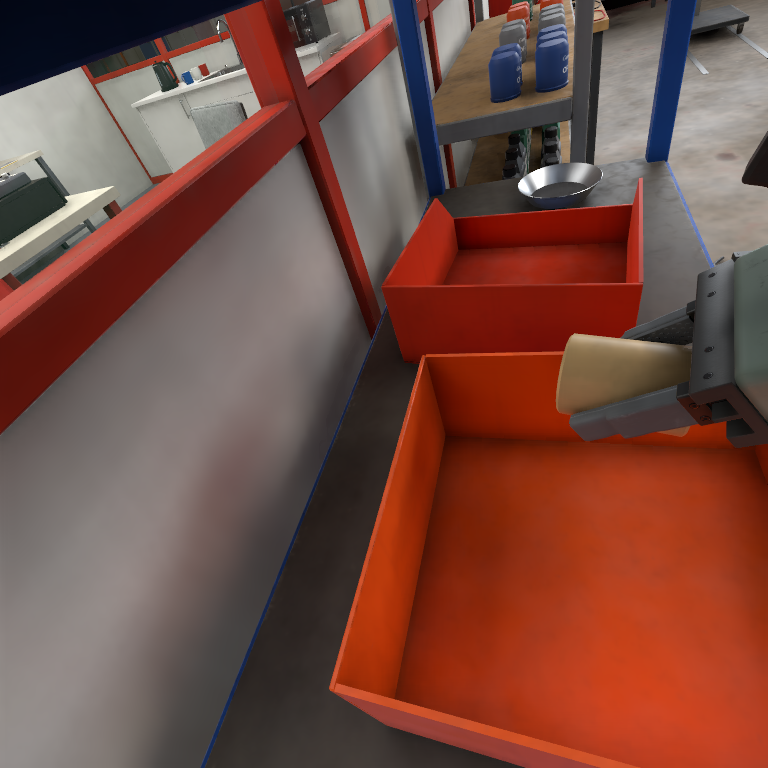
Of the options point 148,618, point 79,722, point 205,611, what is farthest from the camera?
point 205,611

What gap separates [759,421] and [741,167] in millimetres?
3004

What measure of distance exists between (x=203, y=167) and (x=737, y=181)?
9.309 feet

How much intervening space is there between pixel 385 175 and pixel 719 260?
166.7 cm

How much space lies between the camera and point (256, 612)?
0.581 m

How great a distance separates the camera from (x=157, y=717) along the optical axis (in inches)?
17.08

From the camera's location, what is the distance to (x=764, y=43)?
3.542 meters

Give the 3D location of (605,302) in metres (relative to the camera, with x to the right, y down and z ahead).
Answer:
(0.226, -0.083, 0.442)

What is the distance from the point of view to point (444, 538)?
42.2 cm

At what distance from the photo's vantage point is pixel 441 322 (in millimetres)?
541

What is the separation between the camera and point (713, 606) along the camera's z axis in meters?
0.330

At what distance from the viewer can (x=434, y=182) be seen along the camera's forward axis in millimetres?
977

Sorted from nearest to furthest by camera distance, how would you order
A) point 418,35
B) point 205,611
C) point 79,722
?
point 79,722 → point 205,611 → point 418,35

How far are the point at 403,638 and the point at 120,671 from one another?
0.264 meters

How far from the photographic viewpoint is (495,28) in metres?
1.837

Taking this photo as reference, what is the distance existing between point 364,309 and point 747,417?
28.81 inches

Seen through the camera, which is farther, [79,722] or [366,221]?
[366,221]

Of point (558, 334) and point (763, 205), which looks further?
point (763, 205)

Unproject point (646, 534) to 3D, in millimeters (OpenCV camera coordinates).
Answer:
(229, 131, 378)

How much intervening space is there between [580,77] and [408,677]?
118.0 cm

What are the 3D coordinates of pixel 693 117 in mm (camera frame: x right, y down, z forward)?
(2089, -1798, 2927)

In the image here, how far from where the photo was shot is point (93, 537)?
1.221 ft

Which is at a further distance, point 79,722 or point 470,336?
point 470,336
